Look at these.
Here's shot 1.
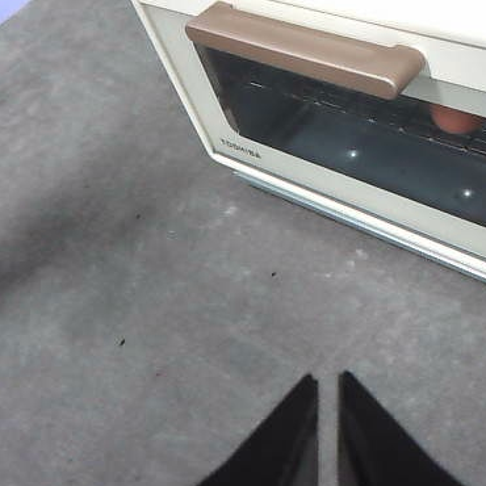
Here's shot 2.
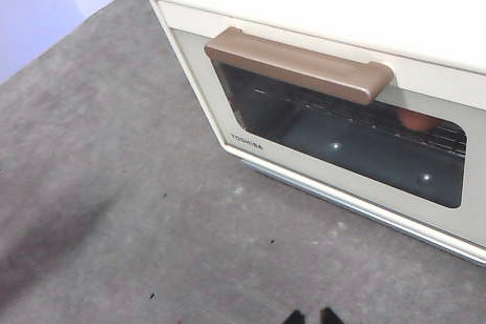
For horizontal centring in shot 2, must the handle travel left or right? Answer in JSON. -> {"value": "left"}
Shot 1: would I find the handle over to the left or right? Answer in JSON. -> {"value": "right"}
